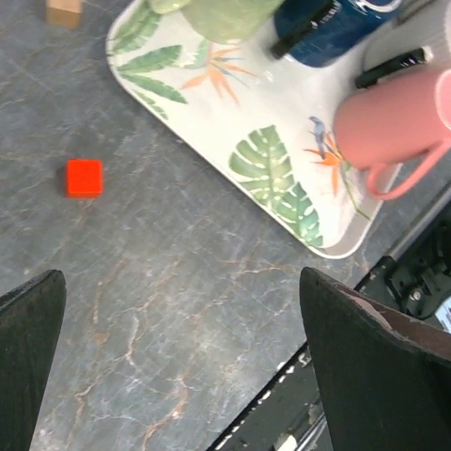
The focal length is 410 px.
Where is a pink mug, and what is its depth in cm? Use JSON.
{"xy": [402, 121], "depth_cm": 35.6}
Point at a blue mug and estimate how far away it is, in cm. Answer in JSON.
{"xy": [321, 25], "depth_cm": 36.1}
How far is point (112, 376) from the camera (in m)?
0.323
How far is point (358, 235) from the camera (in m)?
0.408
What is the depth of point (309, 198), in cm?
40.3
